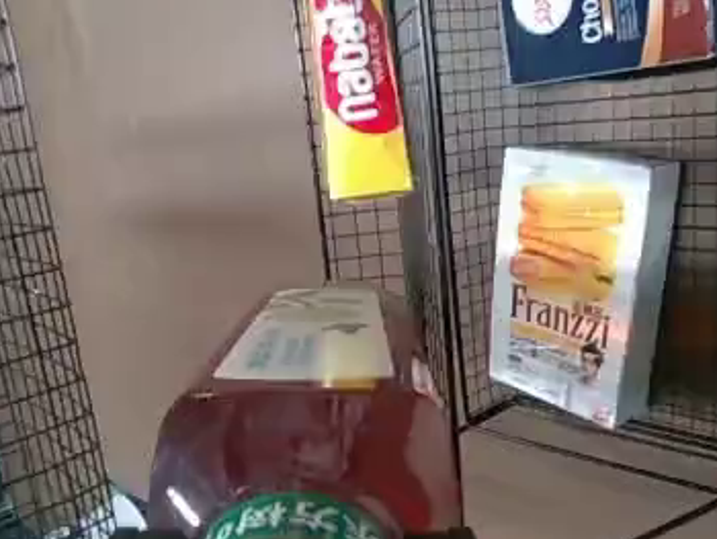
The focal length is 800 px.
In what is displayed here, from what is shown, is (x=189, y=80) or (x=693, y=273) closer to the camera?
(x=693, y=273)

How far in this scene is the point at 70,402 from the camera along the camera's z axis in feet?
4.184

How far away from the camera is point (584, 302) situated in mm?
471

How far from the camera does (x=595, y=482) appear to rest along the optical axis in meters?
0.550

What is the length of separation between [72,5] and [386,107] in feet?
2.509

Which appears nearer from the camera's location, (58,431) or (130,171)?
(130,171)

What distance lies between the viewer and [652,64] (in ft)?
1.329

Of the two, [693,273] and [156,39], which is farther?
[156,39]

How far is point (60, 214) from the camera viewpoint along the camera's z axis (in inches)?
44.88

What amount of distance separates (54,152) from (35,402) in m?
0.514

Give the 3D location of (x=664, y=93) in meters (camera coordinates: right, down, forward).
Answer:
(0.175, -0.100, 0.461)

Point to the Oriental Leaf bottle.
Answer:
(308, 429)

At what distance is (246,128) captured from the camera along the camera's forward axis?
2.504 ft

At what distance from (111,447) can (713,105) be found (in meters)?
1.015

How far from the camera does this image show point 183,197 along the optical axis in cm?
87.8

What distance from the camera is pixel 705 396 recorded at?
480 millimetres

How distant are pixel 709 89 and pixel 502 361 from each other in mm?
205

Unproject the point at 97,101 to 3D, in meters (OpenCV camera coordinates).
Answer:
(-0.322, -0.206, 0.980)
